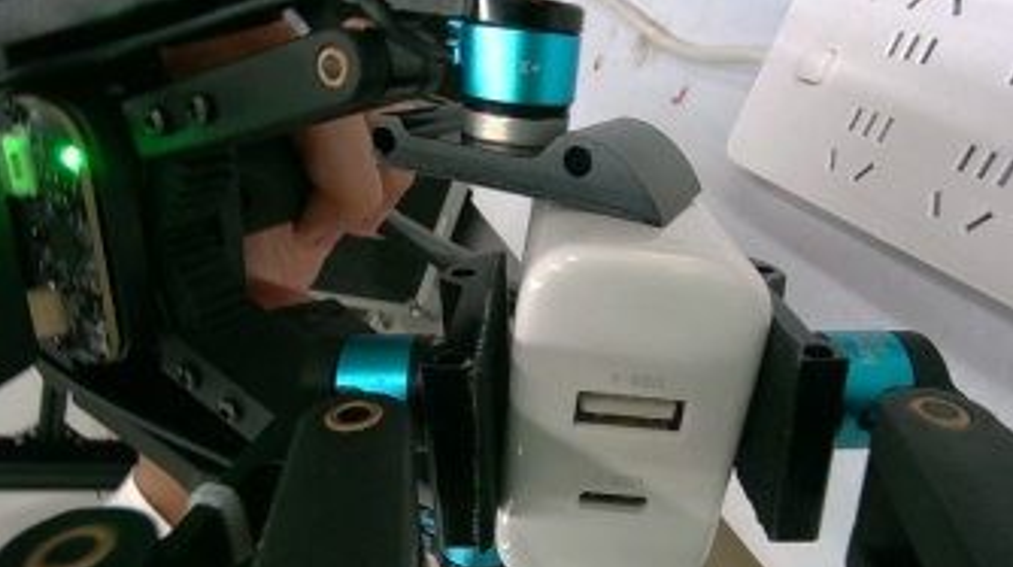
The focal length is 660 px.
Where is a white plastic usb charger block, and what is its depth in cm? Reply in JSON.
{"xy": [644, 301], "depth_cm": 6.4}
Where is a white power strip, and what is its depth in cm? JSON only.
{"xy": [965, 113], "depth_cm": 18.7}
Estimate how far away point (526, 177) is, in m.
0.070
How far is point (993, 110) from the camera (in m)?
0.181
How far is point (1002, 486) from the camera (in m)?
0.073
